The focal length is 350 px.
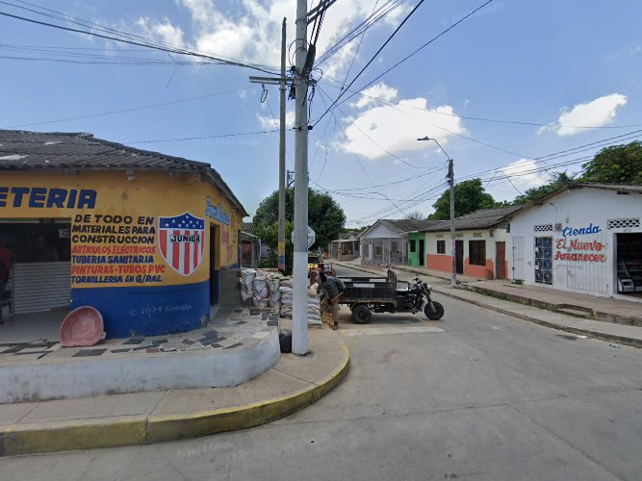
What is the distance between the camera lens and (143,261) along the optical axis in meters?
5.68

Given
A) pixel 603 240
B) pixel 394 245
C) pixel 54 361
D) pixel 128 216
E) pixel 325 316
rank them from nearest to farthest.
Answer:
1. pixel 54 361
2. pixel 128 216
3. pixel 325 316
4. pixel 603 240
5. pixel 394 245

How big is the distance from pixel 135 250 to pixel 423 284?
7.58 meters

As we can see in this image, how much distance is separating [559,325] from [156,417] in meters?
9.84

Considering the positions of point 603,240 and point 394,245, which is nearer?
point 603,240

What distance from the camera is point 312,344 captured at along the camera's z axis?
22.8 feet

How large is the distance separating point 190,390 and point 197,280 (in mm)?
2079

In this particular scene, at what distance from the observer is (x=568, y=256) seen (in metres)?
13.8

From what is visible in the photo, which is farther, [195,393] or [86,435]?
[195,393]

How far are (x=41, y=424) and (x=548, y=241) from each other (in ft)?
55.7

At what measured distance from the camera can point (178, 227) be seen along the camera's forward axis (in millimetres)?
5925

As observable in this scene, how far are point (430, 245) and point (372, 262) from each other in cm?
948

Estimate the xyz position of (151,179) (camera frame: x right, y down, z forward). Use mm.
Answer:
(-2833, -1021, 5739)

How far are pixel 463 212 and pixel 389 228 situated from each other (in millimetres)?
17750

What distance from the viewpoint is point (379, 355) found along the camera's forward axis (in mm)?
6787

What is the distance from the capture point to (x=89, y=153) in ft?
20.5

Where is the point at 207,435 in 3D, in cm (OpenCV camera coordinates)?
(-127, 218, 385)

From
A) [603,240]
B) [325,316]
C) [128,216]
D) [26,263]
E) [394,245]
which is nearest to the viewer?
[128,216]

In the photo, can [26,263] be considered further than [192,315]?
Yes

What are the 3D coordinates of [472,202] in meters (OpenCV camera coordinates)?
(19.65, -4.93, 45.21)

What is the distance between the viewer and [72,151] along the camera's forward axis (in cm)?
644

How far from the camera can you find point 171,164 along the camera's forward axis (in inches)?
221

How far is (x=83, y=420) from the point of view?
373 cm
